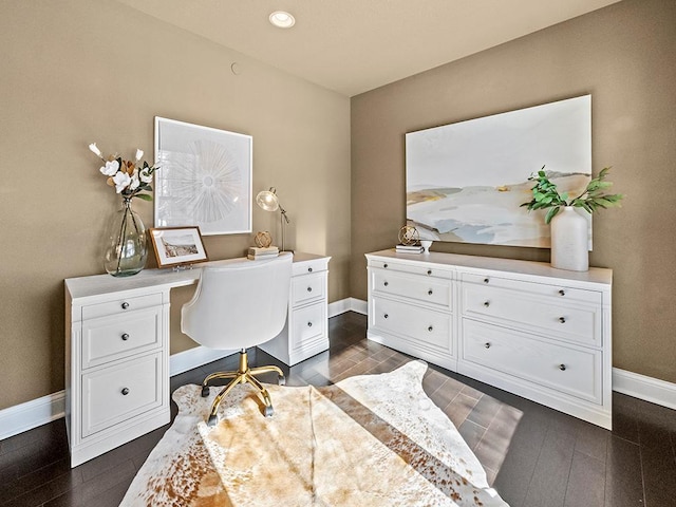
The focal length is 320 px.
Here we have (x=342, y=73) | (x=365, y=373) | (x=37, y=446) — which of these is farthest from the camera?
(x=342, y=73)

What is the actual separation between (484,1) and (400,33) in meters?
0.64

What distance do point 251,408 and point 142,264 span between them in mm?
1205

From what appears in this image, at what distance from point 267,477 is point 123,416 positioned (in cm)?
93

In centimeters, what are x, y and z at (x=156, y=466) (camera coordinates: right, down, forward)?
(-90, 106, 160)

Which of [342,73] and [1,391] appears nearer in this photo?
[1,391]

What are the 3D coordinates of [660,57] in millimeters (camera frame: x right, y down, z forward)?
(2129, -1293, 2113)

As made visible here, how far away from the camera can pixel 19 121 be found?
1.87 m

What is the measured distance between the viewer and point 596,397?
194cm

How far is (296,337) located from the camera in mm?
2727

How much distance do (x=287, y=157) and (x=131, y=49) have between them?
151 cm

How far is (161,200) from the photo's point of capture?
2.45 meters

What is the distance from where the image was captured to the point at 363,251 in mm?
4031

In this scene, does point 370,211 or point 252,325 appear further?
point 370,211

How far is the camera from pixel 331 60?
10.0 ft

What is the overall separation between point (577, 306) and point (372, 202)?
238 cm

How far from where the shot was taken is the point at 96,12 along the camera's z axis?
6.96ft

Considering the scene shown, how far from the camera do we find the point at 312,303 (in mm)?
2863

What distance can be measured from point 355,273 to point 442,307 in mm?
1605

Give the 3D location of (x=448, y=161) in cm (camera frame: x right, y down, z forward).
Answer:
(109, -91, 315)

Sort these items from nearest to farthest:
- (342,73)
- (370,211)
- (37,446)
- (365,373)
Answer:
(37,446), (365,373), (342,73), (370,211)

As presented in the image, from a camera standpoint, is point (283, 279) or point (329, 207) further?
point (329, 207)

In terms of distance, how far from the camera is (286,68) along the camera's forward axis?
3197 millimetres
